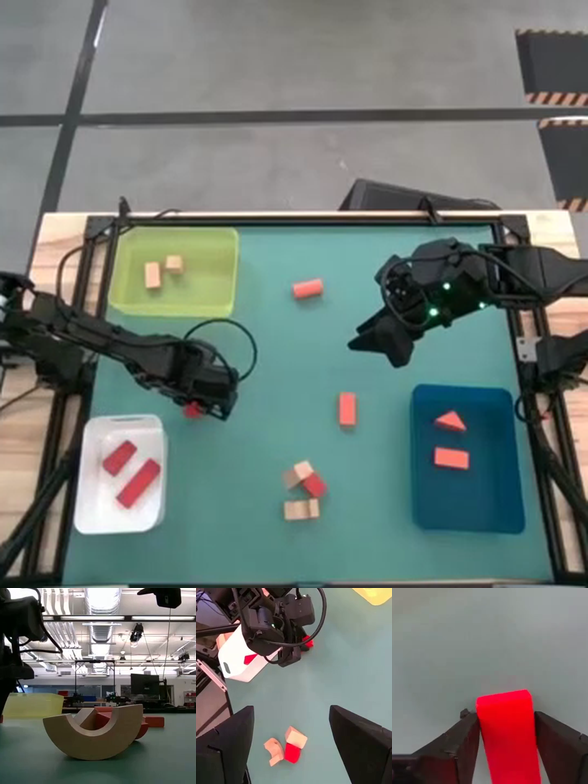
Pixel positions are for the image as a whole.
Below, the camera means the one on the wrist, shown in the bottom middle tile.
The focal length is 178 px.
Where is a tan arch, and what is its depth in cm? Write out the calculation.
Position in the image: (273, 750)
Edge pixels: (270, 738), (278, 762)
Apparent size = √((278 - 270)² + (762 - 738)²) = 25 px
Real size ≈ 5.9 cm
Distance from the camera = focal length · real size / apparent size = 178 · 5.9 / 25 = 42.0 cm
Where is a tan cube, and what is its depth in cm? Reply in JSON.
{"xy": [296, 736], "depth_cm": 40.7}
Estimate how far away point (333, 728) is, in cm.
10.1
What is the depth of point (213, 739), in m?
0.065
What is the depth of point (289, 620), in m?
0.376
